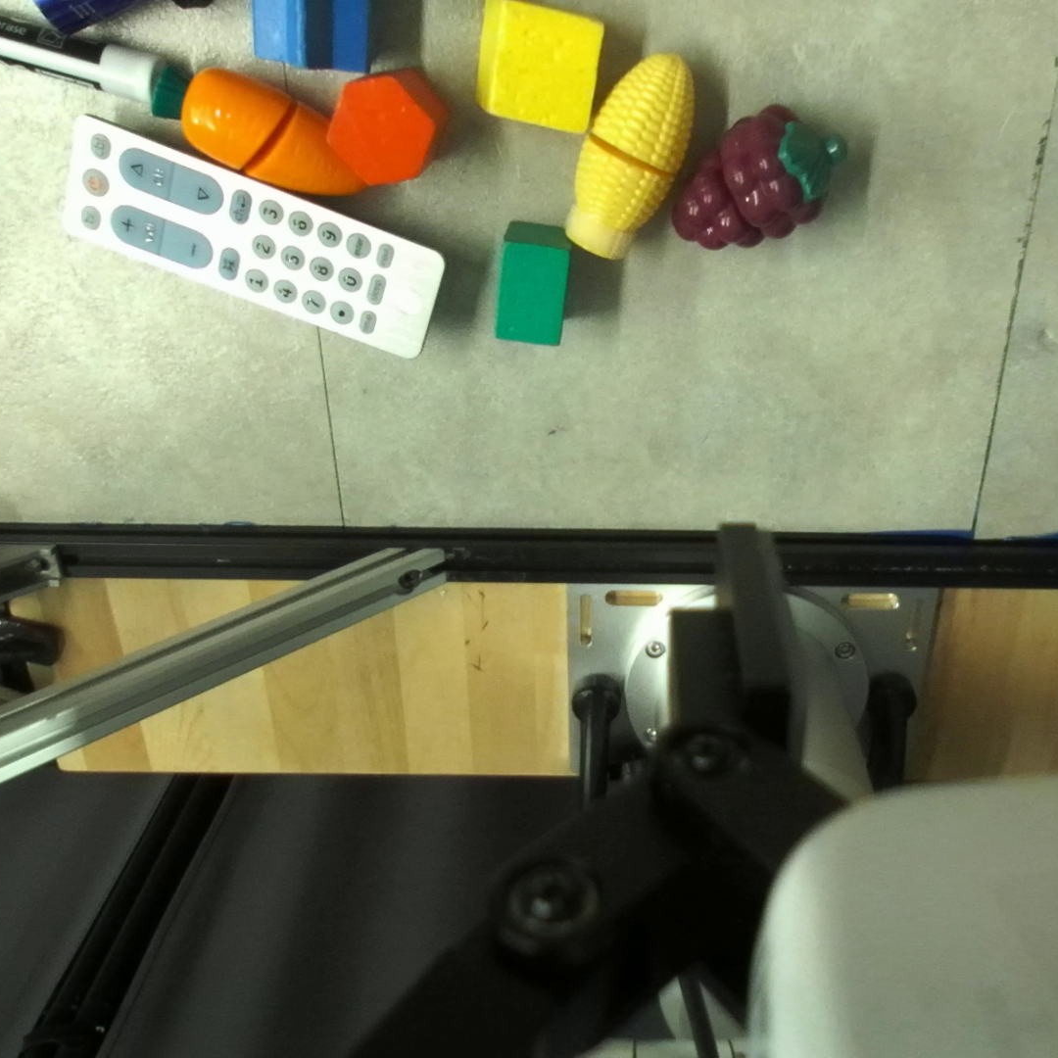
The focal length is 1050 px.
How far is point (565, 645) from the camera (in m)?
0.55
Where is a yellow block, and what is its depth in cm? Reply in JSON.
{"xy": [540, 45], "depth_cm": 38.2}
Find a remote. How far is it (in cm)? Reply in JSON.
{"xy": [173, 211], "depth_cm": 41.7}
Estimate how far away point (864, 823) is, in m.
0.08
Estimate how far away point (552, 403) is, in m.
0.48
